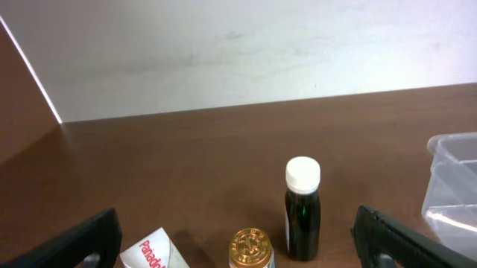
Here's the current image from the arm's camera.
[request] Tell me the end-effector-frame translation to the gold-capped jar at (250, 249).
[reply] 0.012 m to the right, 0.116 m down, 0.078 m forward.
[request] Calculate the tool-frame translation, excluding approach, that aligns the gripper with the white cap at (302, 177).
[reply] 0.055 m to the right, 0.052 m down.
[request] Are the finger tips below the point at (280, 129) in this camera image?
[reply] Yes.
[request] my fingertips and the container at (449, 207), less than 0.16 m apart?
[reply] No.
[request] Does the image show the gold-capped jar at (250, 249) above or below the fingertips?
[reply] Below.
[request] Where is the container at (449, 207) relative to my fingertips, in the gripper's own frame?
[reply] 0.240 m to the right, 0.121 m down, 0.137 m forward.
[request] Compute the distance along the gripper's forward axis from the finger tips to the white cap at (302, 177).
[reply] 0.099 m.
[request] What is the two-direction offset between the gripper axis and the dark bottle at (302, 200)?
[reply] 0.056 m to the right, 0.073 m down.
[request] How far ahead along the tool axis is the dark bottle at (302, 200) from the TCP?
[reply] 0.094 m.
